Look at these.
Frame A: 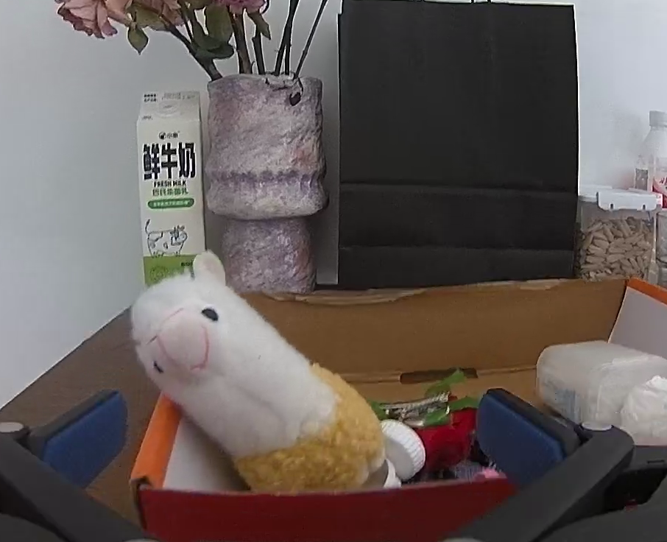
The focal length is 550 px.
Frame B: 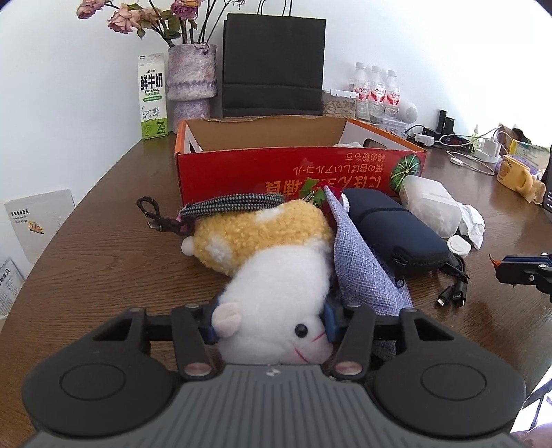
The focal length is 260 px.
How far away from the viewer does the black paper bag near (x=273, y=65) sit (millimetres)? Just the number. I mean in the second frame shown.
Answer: 550
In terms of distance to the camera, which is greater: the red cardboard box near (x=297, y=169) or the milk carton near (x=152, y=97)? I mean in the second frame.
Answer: milk carton
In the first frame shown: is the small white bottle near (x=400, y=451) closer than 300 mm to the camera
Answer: Yes.
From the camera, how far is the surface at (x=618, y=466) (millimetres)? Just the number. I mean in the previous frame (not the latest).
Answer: 82
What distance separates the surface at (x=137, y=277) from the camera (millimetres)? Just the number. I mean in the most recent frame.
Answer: 190
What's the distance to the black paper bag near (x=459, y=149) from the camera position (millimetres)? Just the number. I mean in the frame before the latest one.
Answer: 546
